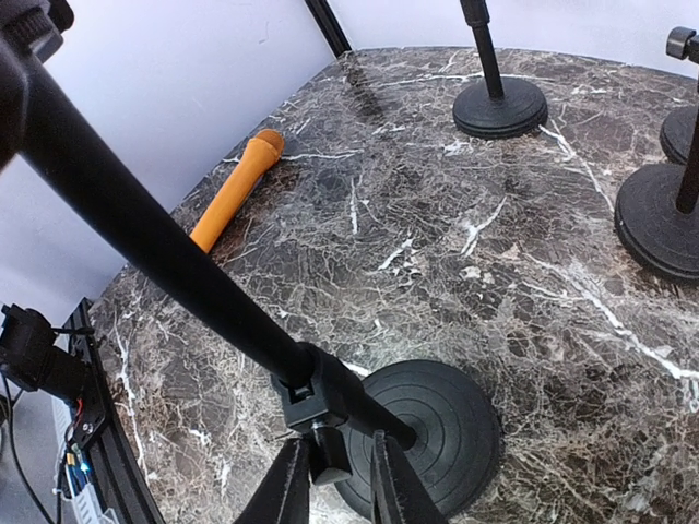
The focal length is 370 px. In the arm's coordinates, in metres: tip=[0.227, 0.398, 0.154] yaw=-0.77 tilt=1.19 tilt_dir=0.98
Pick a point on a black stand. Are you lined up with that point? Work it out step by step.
Black stand: pixel (498, 108)
Going straight down, the gripper lands at: (340, 452)
Gap right in the picture ≈ 0.130 m
Gap up in the picture ≈ 0.327 m
Picture right, in the arm's axes = (cos(yaw), sin(yaw)) = (cos(-0.77), sin(-0.77)) = (0.718, -0.696)
Picture up, in the arm's axes = (-sin(yaw), cos(yaw)) = (0.696, 0.718)
Move = gap right × picture right + gap up × picture up = 0.130 × (0.718, -0.696) + 0.327 × (0.696, 0.718) = (0.321, 0.144) m
Goal = tip + move = (0.227, 0.398) + (0.321, 0.144) = (0.548, 0.542) m
Distance to move = √(0.321² + 0.144²) = 0.352 m
Lined up (within 0.02 m)? 0.352 ≥ 0.02, so no
